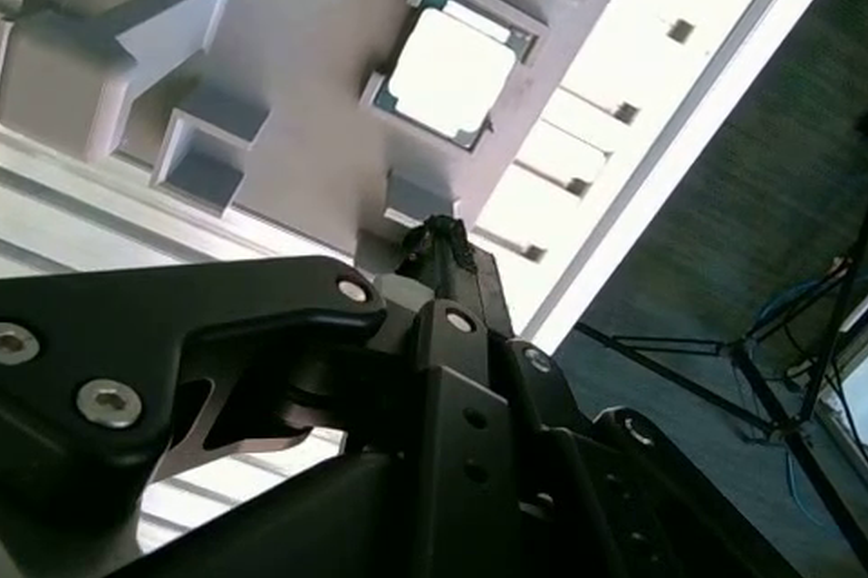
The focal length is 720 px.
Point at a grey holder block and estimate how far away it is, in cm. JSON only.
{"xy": [212, 131], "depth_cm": 28.5}
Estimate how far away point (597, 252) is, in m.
0.359
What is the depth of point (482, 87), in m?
0.296
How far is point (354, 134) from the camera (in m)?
0.325
